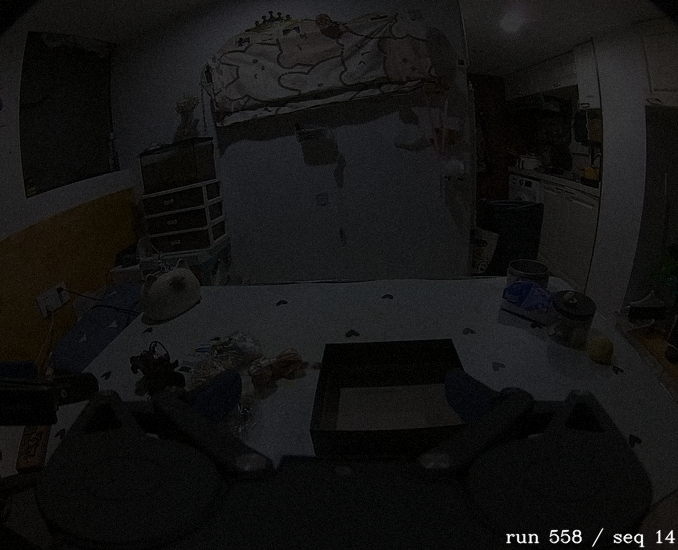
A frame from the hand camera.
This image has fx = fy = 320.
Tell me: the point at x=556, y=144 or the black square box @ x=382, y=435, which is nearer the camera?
The black square box @ x=382, y=435
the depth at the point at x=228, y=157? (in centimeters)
127.3cm
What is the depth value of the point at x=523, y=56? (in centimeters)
178.0cm
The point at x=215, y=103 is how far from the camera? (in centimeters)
109.6cm
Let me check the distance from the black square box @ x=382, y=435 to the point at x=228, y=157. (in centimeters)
136.1cm
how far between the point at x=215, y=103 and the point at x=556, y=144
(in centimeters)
301.1cm
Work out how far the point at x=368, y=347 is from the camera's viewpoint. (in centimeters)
47.3cm
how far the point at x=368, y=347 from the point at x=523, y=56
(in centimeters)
288.7cm
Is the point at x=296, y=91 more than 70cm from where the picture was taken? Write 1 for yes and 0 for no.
1
